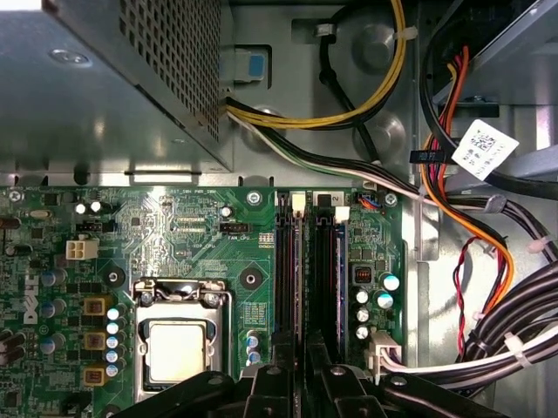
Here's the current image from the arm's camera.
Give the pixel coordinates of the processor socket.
(180, 347)

